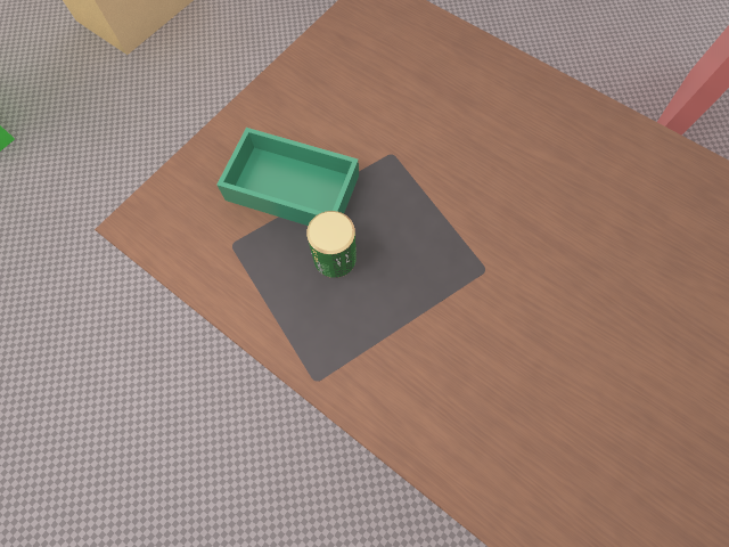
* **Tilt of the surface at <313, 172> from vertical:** 89°
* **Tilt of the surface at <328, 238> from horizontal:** 0°
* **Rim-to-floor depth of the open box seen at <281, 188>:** 0.046 metres
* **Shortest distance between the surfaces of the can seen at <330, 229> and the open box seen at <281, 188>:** 0.010 metres
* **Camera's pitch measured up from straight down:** 21°
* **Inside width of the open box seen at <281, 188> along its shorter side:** 0.110 metres
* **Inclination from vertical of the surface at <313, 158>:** 1°
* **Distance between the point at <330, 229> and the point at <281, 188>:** 0.195 metres
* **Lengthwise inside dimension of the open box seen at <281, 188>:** 0.198 metres
